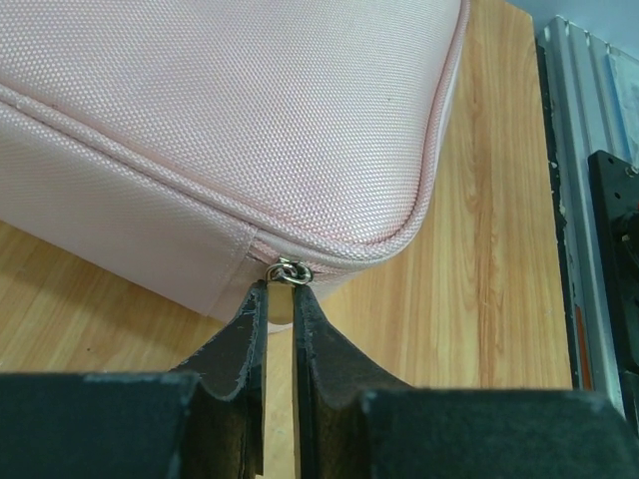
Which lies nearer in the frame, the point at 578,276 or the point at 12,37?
the point at 12,37

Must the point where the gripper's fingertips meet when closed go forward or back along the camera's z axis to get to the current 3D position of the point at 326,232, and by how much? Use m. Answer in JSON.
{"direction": "back", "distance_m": 0.018}

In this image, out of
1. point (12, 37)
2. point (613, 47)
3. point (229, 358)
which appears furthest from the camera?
point (613, 47)

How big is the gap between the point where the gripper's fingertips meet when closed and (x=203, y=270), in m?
0.03

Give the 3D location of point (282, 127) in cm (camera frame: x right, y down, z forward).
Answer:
(-1.2, -3.6, 13.7)

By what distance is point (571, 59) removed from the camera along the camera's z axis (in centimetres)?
48.5

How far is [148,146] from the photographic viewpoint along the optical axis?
0.12 meters

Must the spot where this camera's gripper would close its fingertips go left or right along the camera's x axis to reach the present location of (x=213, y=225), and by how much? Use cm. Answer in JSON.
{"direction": "left", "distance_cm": 1.9}

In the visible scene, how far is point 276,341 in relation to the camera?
0.309 feet

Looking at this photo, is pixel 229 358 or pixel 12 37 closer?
pixel 229 358

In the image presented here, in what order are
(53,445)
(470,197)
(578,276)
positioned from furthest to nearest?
(578,276) > (470,197) > (53,445)

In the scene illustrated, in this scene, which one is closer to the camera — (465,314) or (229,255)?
(229,255)

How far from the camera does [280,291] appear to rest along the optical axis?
133 mm

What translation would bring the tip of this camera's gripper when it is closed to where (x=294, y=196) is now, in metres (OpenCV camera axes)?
(0.005, -0.032, -0.018)

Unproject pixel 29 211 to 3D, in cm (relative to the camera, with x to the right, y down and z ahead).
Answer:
(-11.0, -1.1, 15.5)

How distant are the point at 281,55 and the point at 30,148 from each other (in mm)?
86

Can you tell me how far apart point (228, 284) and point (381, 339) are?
112 mm

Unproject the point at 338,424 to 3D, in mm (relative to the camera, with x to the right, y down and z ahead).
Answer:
(2, 18, 43)

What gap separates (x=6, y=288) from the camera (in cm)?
17.4

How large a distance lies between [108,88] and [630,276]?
14.51 inches

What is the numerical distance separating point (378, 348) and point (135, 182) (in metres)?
0.16

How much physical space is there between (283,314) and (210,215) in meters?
0.04

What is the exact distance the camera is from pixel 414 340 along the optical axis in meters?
0.24

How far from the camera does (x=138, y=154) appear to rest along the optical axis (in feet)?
0.40

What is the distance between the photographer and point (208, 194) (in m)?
0.12

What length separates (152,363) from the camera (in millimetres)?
185

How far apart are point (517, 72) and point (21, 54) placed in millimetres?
423
